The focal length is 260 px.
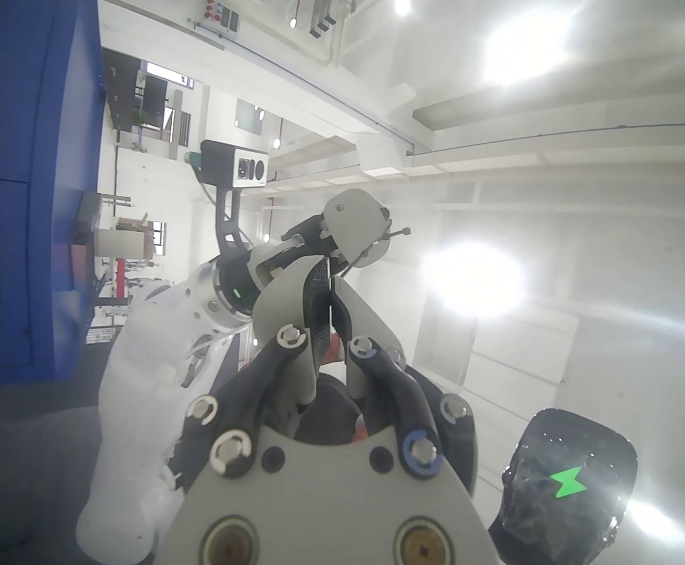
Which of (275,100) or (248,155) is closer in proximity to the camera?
(248,155)

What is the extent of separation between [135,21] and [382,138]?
13.392 ft

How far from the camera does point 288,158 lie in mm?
6755

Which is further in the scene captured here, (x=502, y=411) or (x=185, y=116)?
(x=185, y=116)

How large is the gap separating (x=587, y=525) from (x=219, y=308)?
0.512m

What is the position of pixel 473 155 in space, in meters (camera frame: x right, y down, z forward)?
(2.449, -2.183, 4.344)

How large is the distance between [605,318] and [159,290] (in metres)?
5.217

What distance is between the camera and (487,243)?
4.845 m

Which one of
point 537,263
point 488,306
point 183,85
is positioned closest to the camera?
point 537,263

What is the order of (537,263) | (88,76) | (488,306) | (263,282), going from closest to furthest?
(263,282) → (88,76) → (537,263) → (488,306)

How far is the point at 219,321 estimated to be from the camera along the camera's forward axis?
0.238 metres

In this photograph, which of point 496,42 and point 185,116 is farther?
point 185,116

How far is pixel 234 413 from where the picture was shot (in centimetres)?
6.5

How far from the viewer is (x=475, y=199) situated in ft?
16.273

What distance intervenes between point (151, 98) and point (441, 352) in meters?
8.269

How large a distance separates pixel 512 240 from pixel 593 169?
151.3 cm

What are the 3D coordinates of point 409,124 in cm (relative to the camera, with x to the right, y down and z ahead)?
(154.8, -316.6, 506.0)

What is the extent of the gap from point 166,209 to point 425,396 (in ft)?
25.583

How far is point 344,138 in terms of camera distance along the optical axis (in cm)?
501.1

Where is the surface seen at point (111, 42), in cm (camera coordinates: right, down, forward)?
(-284.0, -307.1, 289.9)

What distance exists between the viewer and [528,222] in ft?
14.145

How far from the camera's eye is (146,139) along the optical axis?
229.44 inches

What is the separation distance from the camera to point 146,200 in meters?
6.049
